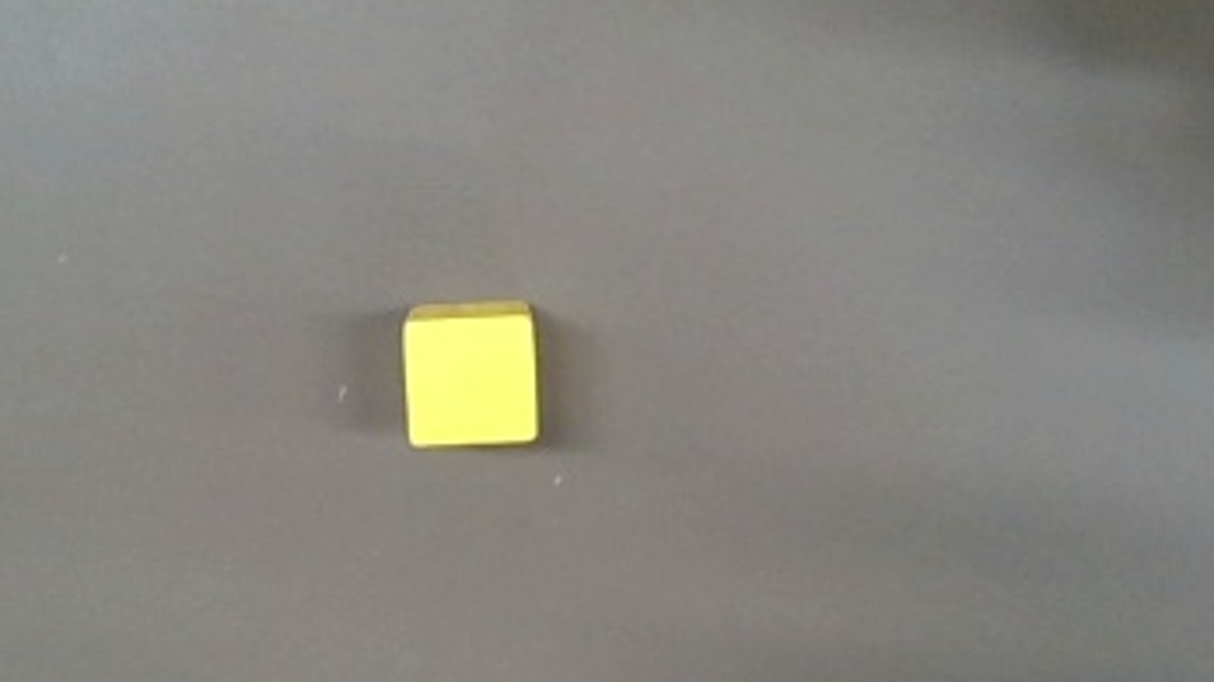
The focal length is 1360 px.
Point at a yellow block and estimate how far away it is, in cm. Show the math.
Position in the image: (474, 354)
Edges: (467, 306), (474, 442)
Apparent span = √((474 − 467)² + (442 − 306)²) = 136 px
Physical span ≈ 5.3 cm
Distance = focal length × physical span ÷ apparent span = 1360 × 5.3 ÷ 136 = 53.0 cm
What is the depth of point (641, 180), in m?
0.557
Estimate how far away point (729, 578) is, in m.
0.580
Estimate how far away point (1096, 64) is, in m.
0.540
